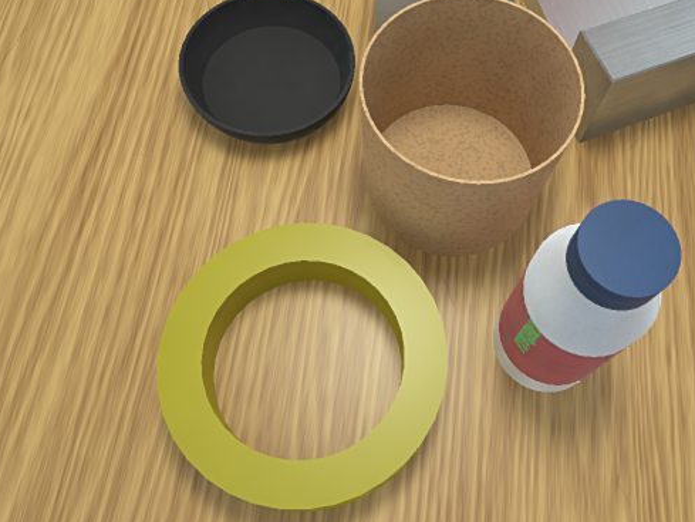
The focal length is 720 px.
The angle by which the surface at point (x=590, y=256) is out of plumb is 89°.
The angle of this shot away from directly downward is 21°.
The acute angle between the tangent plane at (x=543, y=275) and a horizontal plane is 68°.
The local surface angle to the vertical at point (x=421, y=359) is 90°.
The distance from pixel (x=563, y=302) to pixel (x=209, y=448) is 5.3 in.
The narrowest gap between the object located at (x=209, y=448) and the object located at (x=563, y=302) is 0.9 in.
